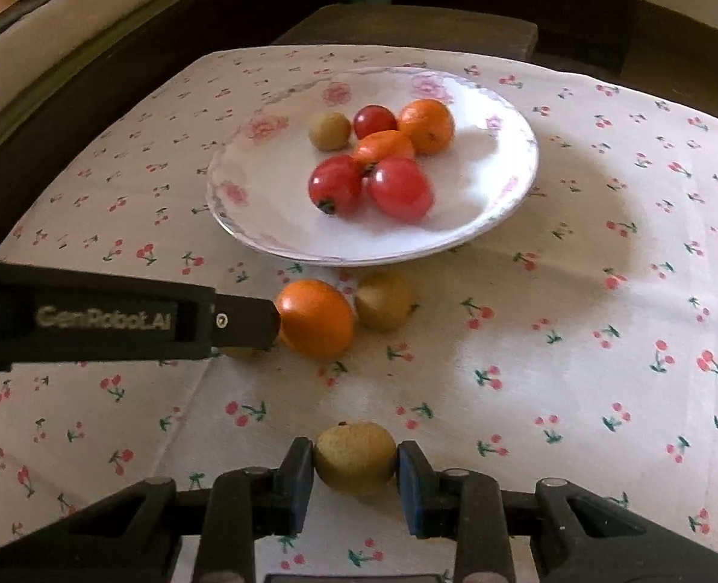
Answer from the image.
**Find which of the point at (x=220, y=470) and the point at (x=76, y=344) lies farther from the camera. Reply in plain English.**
The point at (x=220, y=470) is the farther one.

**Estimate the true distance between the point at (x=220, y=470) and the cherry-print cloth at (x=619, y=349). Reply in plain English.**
Best guess: 18.9 cm.

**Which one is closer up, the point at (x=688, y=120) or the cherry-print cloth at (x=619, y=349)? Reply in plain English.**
That's the cherry-print cloth at (x=619, y=349).

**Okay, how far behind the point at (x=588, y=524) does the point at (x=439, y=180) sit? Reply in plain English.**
18.2 cm, approximately.

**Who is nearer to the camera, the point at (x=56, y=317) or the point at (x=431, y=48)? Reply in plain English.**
Closer: the point at (x=56, y=317)

